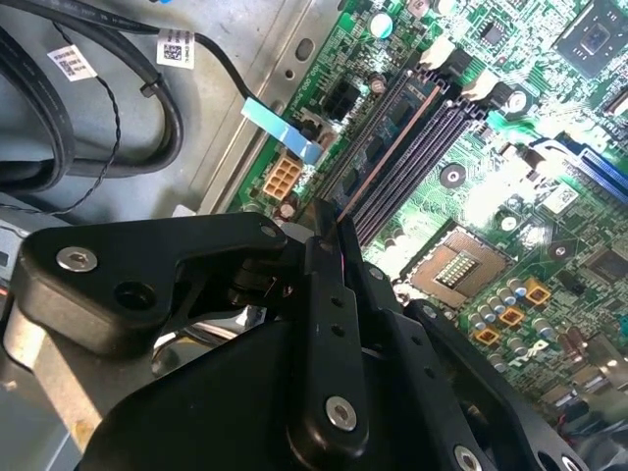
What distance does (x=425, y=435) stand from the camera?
0.07 meters

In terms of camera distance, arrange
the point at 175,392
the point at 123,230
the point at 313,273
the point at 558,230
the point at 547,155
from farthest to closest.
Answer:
1. the point at 558,230
2. the point at 547,155
3. the point at 313,273
4. the point at 123,230
5. the point at 175,392

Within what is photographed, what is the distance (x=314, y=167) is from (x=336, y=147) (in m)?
0.01

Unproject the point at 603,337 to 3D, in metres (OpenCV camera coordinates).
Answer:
(0.169, 0.059, 0.223)

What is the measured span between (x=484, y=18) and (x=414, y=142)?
2.03 inches

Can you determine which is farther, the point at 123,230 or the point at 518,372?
the point at 518,372

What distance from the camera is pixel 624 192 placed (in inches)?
6.70

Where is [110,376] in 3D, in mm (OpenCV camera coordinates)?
(-34, 24, 64)

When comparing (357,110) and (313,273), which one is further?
(357,110)

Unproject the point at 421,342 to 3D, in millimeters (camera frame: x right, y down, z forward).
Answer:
(26, 26, 93)

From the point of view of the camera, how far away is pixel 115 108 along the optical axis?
0.16 m

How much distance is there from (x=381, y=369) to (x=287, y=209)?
0.327 ft

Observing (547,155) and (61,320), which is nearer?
(61,320)

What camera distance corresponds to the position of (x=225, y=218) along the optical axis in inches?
4.26

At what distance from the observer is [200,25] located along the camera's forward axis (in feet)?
0.52

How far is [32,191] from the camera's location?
0.17 metres

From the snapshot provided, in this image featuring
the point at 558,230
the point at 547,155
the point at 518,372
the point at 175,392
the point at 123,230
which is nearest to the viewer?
the point at 175,392

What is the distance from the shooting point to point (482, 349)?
0.772ft

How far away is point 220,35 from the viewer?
0.16 m

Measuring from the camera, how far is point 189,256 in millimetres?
86

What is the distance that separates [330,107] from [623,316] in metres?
0.21

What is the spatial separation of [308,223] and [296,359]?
103 millimetres

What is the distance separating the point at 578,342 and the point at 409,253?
0.409ft
